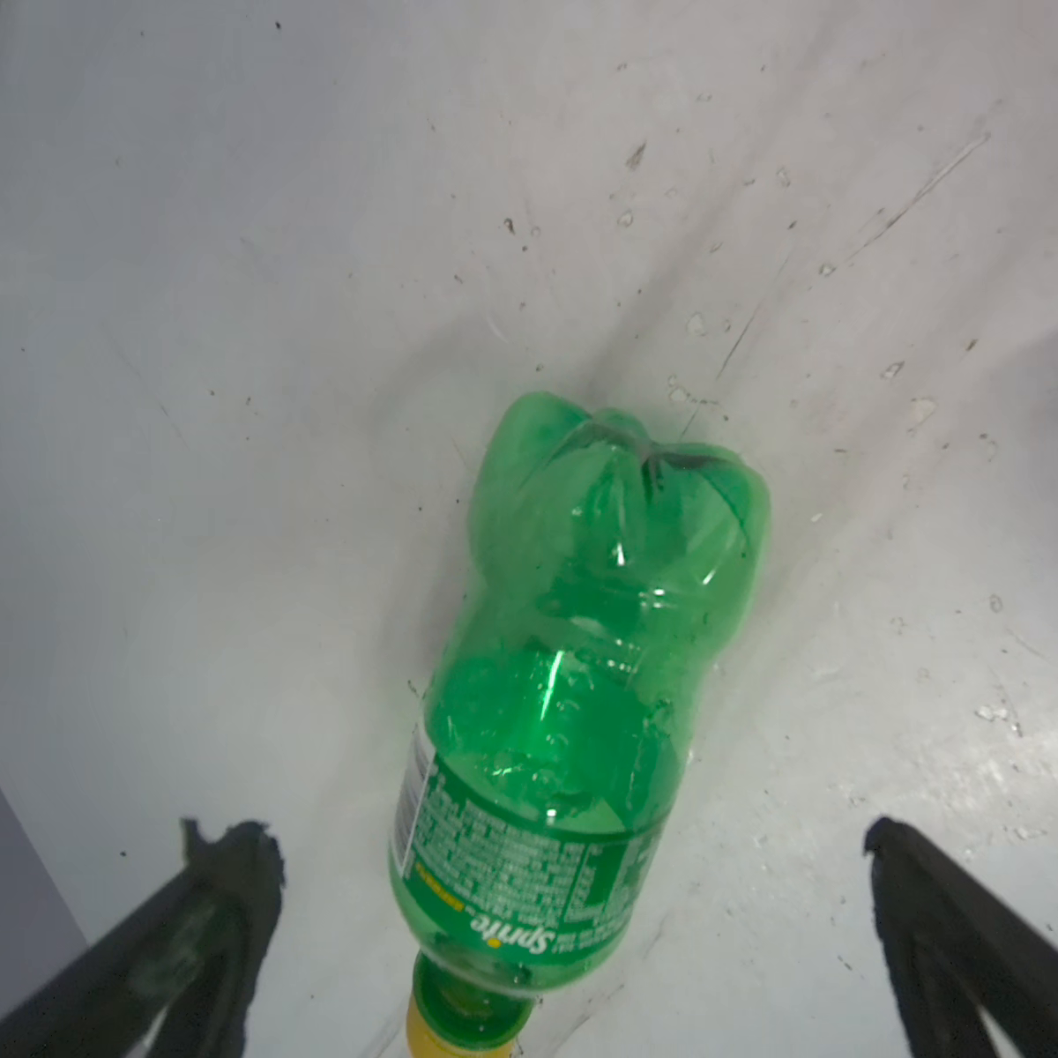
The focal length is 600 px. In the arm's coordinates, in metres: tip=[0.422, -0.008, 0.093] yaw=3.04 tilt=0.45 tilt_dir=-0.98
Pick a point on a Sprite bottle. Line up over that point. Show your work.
Sprite bottle: at (571, 686)
Going straight down, the gripper lands at: (612, 785)
Offset right in the picture ≈ -0.009 m
Offset up in the picture ≈ 0.017 m
Picture right, in the arm's axes = (cos(yaw), sin(yaw)) = (cos(3.04), sin(3.04)) = (-0.995, 0.101)
Picture up, in the arm's axes = (-sin(yaw), cos(yaw)) = (-0.101, -0.995)
Move = offset right × picture right + offset up × picture up = -0.009 × (-0.995, 0.101) + 0.017 × (-0.101, -0.995) = (0.007, -0.018) m
New position = tip + move = (0.422, -0.008) + (0.007, -0.018) = (0.429, -0.026) m
Distance to move = √(0.007² + (-0.018)²) = 0.019 m
Lined up already (within 0.02 m)? 0.019 < 0.02, so yes
